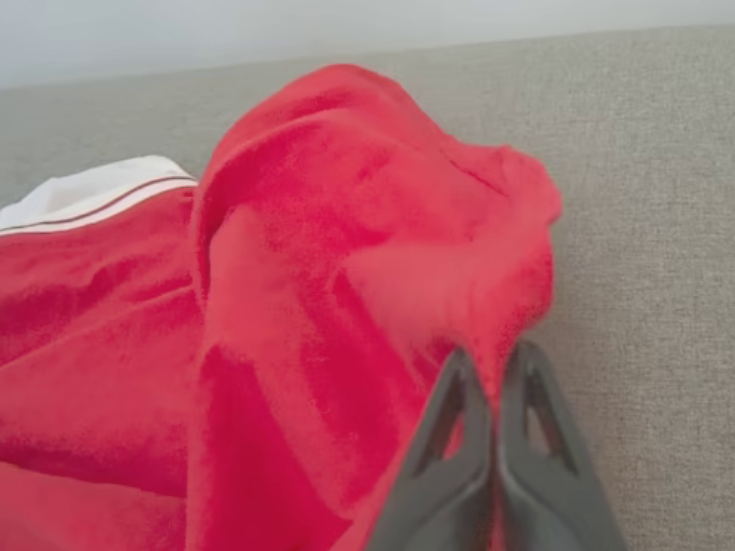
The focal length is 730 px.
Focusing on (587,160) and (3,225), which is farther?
(3,225)

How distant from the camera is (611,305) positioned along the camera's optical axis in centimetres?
26.4

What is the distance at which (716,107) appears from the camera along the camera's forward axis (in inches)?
12.95

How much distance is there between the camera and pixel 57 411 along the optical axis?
302mm

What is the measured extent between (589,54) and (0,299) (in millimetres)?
315

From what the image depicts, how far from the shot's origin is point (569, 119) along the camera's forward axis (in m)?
0.355

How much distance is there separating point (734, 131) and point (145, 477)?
28.5cm

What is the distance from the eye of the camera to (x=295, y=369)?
0.206 metres

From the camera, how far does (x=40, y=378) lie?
315 mm

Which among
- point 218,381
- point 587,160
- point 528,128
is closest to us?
point 218,381

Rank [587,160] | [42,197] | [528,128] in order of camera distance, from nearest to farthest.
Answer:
[587,160], [528,128], [42,197]

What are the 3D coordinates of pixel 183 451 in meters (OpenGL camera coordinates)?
(-0.064, -0.063, -0.272)

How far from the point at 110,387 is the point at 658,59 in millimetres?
309

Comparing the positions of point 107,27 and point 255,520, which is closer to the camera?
point 255,520

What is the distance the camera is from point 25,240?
369mm

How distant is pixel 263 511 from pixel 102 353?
0.409 ft

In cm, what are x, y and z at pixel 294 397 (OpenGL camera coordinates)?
(-1.9, -3.4, -20.4)

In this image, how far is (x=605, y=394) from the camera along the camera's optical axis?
240mm

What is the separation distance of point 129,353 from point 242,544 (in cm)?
11.7

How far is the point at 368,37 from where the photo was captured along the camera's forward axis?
63.4 centimetres

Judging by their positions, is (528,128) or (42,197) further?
(42,197)

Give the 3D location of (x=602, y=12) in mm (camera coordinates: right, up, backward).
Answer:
(179, 202, -548)

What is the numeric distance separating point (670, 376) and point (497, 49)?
26.7 centimetres
